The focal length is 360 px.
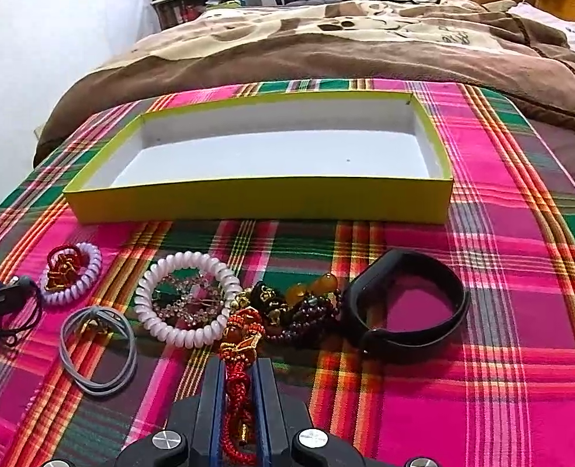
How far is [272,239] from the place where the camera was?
0.222 metres

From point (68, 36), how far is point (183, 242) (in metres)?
2.016

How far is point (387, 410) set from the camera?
135 millimetres

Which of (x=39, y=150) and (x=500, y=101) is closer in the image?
(x=500, y=101)

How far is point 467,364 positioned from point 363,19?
1.179 meters

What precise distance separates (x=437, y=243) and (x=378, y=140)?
0.433ft

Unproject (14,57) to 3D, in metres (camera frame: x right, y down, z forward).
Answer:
(-1.214, -0.894, 1.175)

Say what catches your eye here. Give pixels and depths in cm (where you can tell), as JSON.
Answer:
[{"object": "grey hair tie", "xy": [97, 355]}, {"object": "empty yellow box", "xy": [267, 200], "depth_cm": 22.5}, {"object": "table", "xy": [530, 413], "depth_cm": 12.0}, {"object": "black wristband", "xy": [407, 305], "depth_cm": 17.5}, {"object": "brown blanket", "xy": [354, 45], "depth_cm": 81.8}, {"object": "white coil band", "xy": [188, 305]}]

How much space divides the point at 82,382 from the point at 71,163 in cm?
31.7

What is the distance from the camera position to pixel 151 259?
22.1 cm

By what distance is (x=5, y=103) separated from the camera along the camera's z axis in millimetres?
1174

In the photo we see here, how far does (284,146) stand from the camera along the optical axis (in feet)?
1.021

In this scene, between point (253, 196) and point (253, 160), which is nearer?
point (253, 196)

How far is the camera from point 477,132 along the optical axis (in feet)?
1.012

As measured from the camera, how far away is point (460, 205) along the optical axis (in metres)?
0.230

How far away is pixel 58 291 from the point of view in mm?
202

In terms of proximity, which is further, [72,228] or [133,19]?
[133,19]

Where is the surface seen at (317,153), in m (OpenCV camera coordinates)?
(0.025, -0.066, 0.294)
